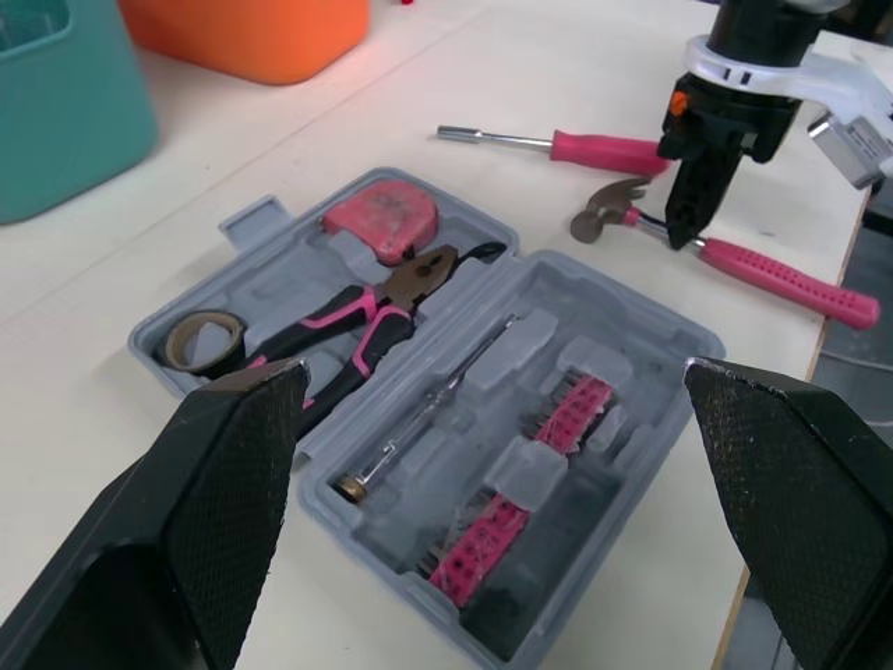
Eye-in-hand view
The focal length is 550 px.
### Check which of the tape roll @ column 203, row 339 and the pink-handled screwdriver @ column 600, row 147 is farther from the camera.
pink-handled screwdriver

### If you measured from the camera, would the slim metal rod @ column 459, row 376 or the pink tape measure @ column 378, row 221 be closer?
slim metal rod

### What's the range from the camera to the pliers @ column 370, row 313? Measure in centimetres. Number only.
29.8

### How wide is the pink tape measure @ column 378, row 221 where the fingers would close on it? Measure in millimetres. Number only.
61

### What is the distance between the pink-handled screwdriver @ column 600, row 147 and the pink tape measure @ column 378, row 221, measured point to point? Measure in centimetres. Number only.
17.8

